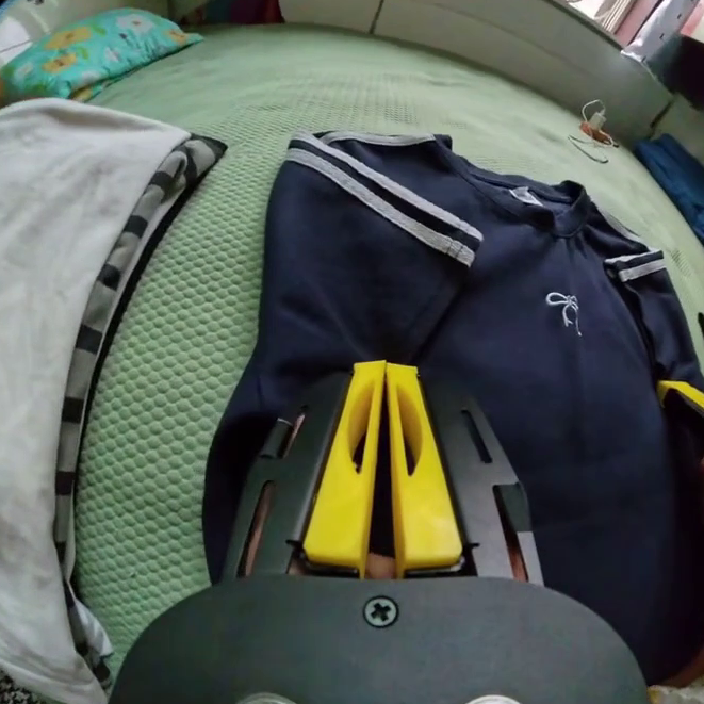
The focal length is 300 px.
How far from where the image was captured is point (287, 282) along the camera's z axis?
16.8cm

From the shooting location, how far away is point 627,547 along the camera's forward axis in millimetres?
130

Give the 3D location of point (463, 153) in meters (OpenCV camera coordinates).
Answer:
(0.125, -0.241, 0.302)

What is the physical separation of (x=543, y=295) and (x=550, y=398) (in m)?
0.090

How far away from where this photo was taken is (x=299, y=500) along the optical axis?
0.234ft

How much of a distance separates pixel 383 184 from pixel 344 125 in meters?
0.154

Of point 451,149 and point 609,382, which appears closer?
point 609,382

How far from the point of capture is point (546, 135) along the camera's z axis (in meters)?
0.467

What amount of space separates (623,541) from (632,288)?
0.873ft

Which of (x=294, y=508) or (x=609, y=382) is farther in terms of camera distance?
(x=609, y=382)

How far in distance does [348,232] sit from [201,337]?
0.364ft

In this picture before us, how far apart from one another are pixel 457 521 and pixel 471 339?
0.138 meters

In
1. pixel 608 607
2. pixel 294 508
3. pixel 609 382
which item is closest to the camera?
pixel 294 508

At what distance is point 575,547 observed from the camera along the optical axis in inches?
5.21

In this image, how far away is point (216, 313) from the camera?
0.554 feet

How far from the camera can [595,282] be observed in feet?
0.769

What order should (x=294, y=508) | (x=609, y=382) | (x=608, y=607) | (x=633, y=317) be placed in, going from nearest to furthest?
(x=294, y=508) < (x=608, y=607) < (x=609, y=382) < (x=633, y=317)

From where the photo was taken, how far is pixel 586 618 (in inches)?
1.25

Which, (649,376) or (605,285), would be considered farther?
(605,285)

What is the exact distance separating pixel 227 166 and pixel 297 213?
108mm

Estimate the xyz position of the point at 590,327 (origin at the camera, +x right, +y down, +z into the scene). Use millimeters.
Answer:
(205, -27, 208)

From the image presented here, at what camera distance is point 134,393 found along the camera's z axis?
0.468 ft

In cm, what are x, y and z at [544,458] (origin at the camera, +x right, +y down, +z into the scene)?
(12.1, 6.6, 15.6)
